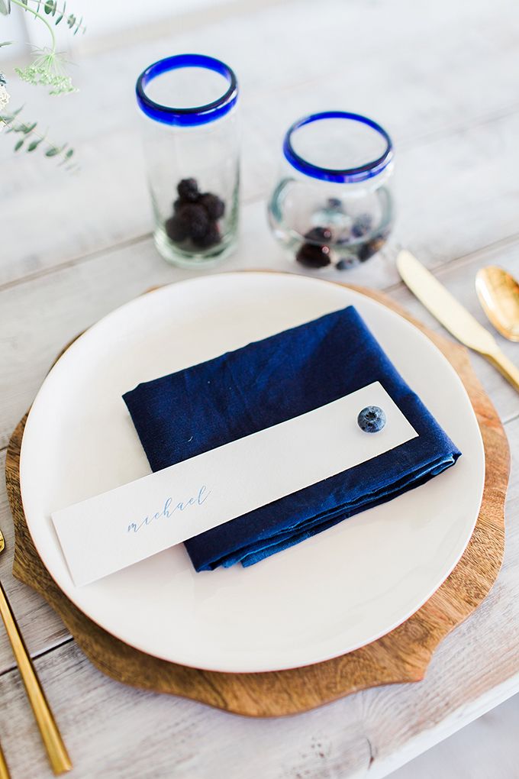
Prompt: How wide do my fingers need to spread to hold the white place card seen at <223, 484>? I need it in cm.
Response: 3.9

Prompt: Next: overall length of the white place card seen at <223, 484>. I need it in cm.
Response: 20.0

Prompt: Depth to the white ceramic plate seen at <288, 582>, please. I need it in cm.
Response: 56.5

